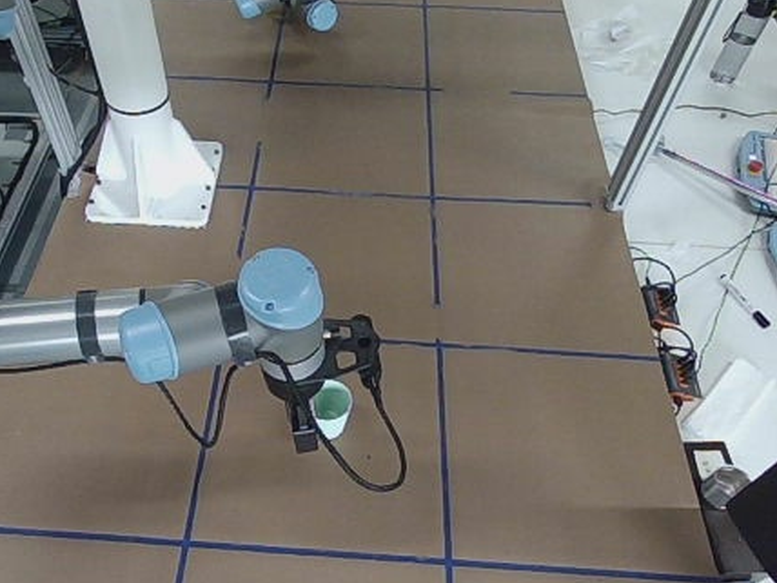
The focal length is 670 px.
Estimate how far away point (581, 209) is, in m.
1.447
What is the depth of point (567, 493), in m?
1.073
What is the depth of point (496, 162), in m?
1.539
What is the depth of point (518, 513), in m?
1.054
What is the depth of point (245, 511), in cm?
105.4
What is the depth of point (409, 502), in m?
1.061
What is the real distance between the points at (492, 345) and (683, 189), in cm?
79.9
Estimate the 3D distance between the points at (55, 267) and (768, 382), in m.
1.423
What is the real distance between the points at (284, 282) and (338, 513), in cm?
54.8
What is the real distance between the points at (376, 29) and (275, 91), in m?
0.399
